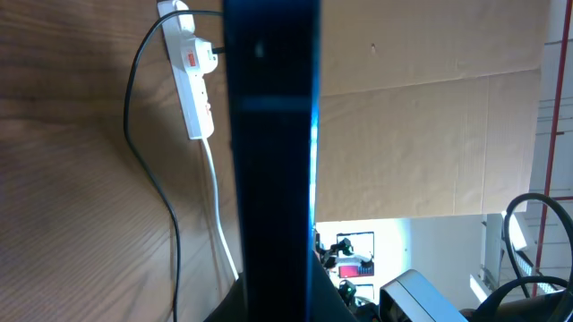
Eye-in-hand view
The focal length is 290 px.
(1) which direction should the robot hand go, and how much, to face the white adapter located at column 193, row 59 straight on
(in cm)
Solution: left 13.8 centimeters; up 2.0 centimeters
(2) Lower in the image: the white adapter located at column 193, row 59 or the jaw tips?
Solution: the jaw tips
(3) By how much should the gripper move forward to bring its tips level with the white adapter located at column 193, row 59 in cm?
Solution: 37.1 centimeters
